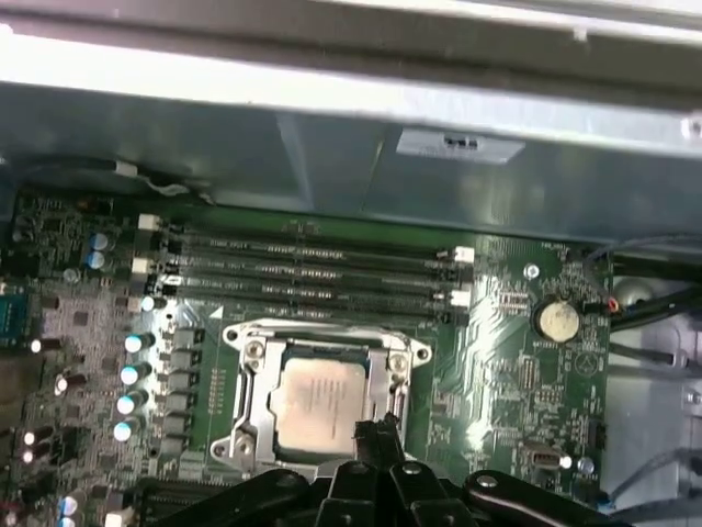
Question: please estimate depth for the spot at (292, 143)
Answer: 5.0 in

Question: Which object has the greater depth, the spot at (691, 153) or the spot at (445, 327)?
Answer: the spot at (445, 327)

Question: What's the camera's distance to the spot at (329, 31)?
Answer: 2.7 in

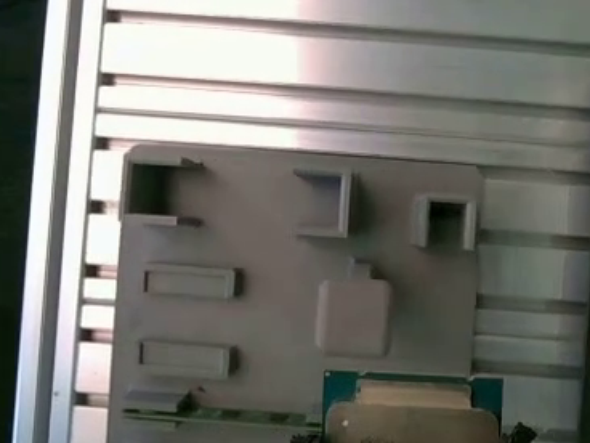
Question: please estimate depth for the spot at (24, 331)
Answer: 16.4 in

Question: Which object has the greater depth, the spot at (412, 305) or the spot at (372, 426)?
Answer: the spot at (412, 305)

Question: What's the camera's distance to the spot at (108, 135)?
Answer: 16.2 in

